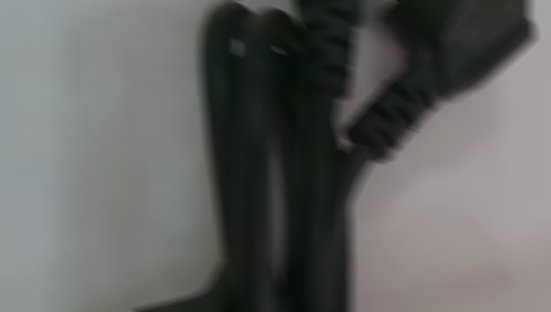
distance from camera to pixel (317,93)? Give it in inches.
From the lens, pixel (317,93) is about 5.6 inches away.
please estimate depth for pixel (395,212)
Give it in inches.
The depth of pixel (395,212) is 6.2 inches.
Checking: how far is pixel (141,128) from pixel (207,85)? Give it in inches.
The 3D distance between pixel (141,128) and pixel (207,85) comes to 0.7 inches.
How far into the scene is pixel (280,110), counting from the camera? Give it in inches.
Pixel (280,110) sits 5.8 inches from the camera.
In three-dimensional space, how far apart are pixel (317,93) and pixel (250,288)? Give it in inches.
Pixel (317,93) and pixel (250,288) sit about 1.7 inches from each other.
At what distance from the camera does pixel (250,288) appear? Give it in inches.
Relative to the camera, pixel (250,288) sits at a depth of 5.0 inches.
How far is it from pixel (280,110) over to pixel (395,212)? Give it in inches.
In the real scene, pixel (280,110) and pixel (395,212) are separated by 1.4 inches, point to point.
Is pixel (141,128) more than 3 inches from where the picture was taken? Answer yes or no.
yes
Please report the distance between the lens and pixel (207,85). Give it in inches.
The distance from the camera to pixel (207,85) is 5.7 inches.
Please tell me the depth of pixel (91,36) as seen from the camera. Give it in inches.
Looking through the camera, pixel (91,36) is about 6.1 inches away.
